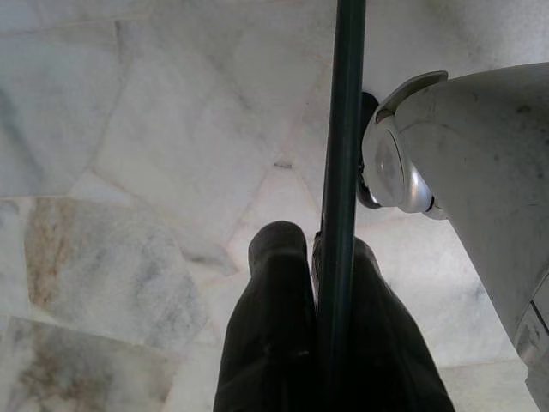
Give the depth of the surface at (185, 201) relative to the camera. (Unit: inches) about 26.9 in
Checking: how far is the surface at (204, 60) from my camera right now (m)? about 0.610 m
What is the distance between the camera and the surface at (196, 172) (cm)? about 66.4 cm
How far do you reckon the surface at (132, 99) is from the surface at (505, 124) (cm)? about 65.1 cm
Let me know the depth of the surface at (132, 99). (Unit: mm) about 651 mm
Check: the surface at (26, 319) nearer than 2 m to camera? yes
